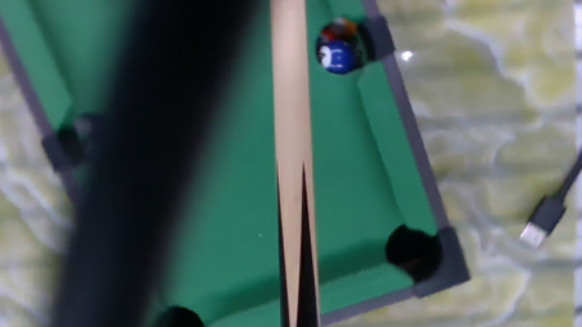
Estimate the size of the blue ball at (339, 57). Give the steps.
True span ≈ 2.6 cm
Edges: (319, 57), (356, 57)
Apparent span = 356 − 319 = 37 px
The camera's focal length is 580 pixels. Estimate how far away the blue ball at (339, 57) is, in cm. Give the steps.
Depth = focal length × true span / apparent span = 580 × 2.6 / 37 = 40.8 cm
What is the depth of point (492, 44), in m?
0.445
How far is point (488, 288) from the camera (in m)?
0.483
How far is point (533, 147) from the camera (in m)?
0.461
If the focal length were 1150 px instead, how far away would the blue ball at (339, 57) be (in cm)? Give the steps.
Depth = focal length × true span / apparent span = 1150 × 2.6 / 37 = 80.8 cm
